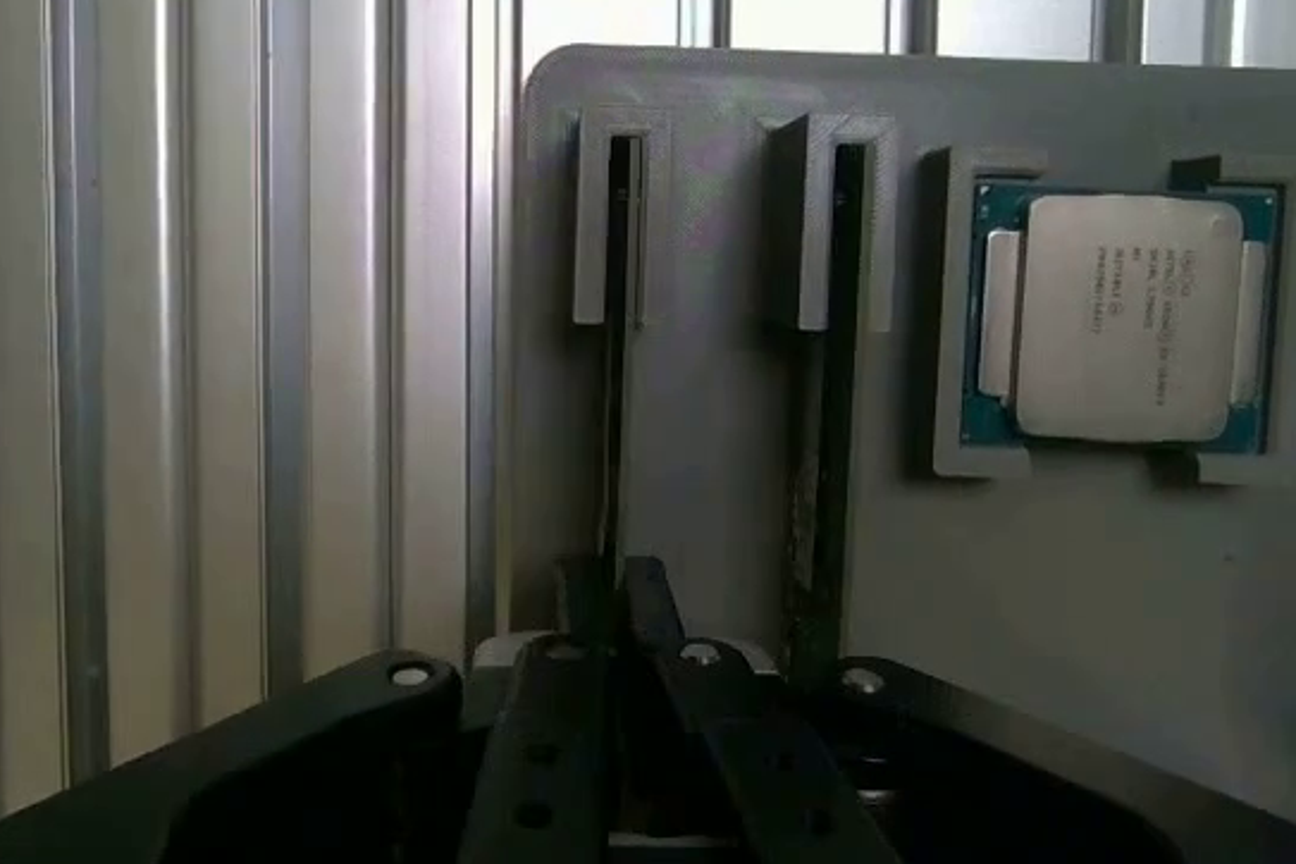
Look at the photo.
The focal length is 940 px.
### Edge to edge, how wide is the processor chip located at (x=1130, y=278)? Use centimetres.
3.8 cm

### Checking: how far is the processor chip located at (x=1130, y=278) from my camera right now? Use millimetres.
157 mm

